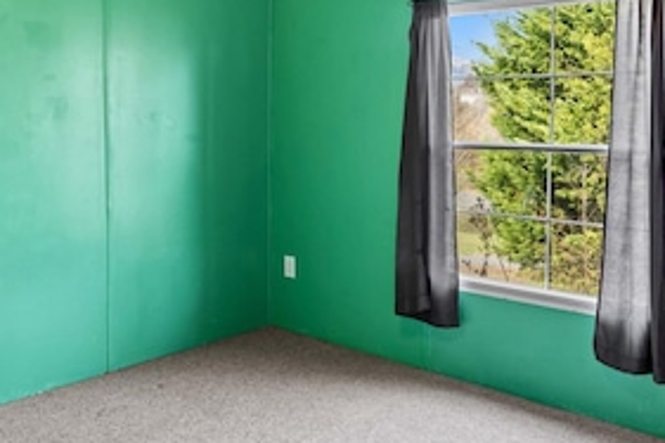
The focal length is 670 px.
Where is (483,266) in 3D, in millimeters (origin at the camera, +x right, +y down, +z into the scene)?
(800, 217, 3791)

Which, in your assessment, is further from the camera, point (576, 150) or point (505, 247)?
point (505, 247)

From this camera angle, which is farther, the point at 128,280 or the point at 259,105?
the point at 259,105

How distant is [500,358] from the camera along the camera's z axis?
3494 millimetres

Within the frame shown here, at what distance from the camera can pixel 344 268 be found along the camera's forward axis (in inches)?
157

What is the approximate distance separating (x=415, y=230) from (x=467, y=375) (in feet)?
2.48

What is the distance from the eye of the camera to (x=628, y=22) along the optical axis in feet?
9.27

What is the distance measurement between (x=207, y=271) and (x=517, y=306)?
1688mm

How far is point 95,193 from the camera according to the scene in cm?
326

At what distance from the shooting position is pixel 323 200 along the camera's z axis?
402 cm

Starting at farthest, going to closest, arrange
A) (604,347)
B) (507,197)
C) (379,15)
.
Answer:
(507,197), (379,15), (604,347)

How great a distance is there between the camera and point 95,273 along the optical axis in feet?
10.9

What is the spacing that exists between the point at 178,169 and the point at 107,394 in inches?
46.7

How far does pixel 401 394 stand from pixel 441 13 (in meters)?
1.87

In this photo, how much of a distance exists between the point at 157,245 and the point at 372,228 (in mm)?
1184

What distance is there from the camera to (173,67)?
3565mm

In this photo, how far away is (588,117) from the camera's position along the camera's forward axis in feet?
12.9

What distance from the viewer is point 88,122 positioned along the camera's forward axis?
3165 mm

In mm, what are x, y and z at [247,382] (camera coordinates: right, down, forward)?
(-430, 765, 3451)

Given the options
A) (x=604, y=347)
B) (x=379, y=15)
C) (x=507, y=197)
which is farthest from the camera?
(x=507, y=197)

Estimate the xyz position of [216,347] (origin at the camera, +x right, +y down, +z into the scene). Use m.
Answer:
(-0.67, 0.69, 3.95)

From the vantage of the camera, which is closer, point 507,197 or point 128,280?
point 128,280

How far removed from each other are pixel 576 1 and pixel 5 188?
8.82 ft
